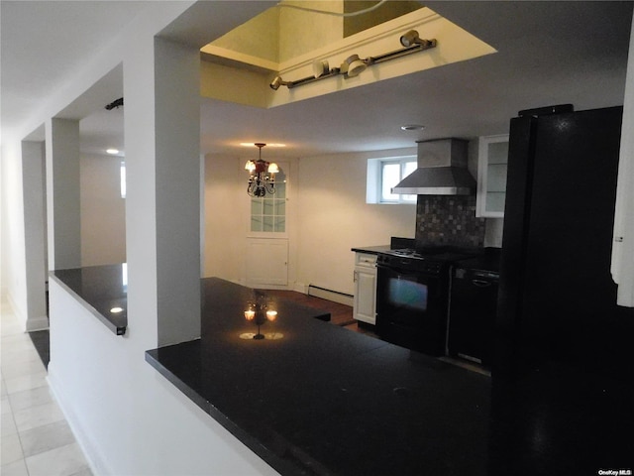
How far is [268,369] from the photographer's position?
1360mm

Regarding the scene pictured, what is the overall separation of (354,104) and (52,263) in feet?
8.28

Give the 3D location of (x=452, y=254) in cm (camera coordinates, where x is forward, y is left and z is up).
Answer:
(426, -138, -17)

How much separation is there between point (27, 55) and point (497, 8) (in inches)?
86.5

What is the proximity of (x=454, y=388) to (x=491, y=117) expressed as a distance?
2.51m

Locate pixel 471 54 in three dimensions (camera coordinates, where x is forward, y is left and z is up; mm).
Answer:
(1801, -664, 792)

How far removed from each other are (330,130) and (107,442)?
285cm

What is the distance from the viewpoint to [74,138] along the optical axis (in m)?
3.08

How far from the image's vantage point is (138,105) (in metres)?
1.59

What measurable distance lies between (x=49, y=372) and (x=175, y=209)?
277 cm

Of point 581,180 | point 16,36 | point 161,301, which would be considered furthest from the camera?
point 16,36

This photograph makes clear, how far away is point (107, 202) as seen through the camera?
659 centimetres

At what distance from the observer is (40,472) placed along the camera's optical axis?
7.66 ft

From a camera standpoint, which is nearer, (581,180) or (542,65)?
(581,180)

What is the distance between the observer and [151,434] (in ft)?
5.37

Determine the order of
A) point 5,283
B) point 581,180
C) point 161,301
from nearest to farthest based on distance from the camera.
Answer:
point 581,180 < point 161,301 < point 5,283

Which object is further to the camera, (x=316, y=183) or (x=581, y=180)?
(x=316, y=183)

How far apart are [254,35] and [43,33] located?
1.33 metres

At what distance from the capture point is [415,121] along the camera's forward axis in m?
3.30

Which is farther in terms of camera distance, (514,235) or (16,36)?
(16,36)

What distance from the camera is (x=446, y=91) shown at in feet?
7.77

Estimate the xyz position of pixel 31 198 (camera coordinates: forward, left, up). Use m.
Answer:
(4.46, 3.05, 0.42)

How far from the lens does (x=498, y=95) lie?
95.9 inches
